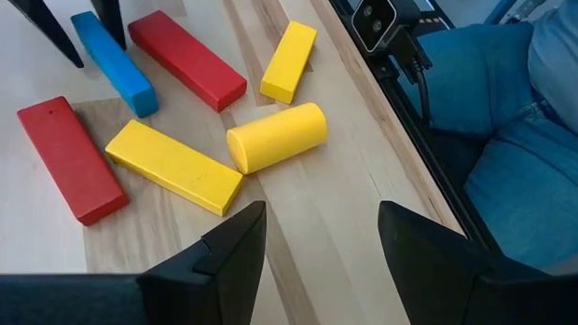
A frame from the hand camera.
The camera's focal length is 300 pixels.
am i right that the point at (307, 88) is further from camera than the point at (446, 20)
A) Yes
B) No
Answer:
B) No
What's the length of the vector from the point at (105, 53) to the point at (461, 292)?
A) 14cm
B) 50cm
C) 33cm
D) 22cm
Answer:
D) 22cm
What's nearer the camera in this picture, the point at (271, 205) or the point at (433, 13)?
A) the point at (271, 205)
B) the point at (433, 13)
Answer:
A) the point at (271, 205)
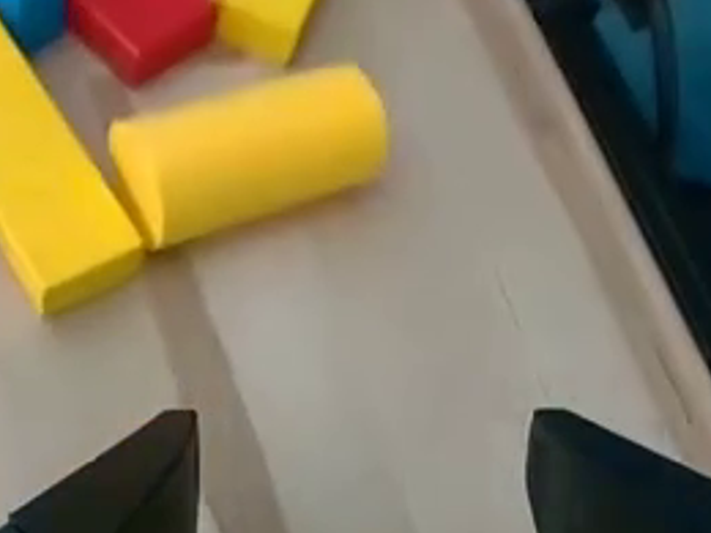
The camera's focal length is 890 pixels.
am i right that the point at (258, 127) is further from camera than the point at (709, 173)
A) Yes
B) No
Answer:
B) No
What's the length of the vector from the point at (288, 315) to the point at (709, 173)?
A) 55cm
B) 93cm
Answer:
A) 55cm
What's nearer the camera in this picture, the point at (561, 485) or the point at (99, 157)?
A) the point at (99, 157)
B) the point at (561, 485)
Answer:
B) the point at (561, 485)
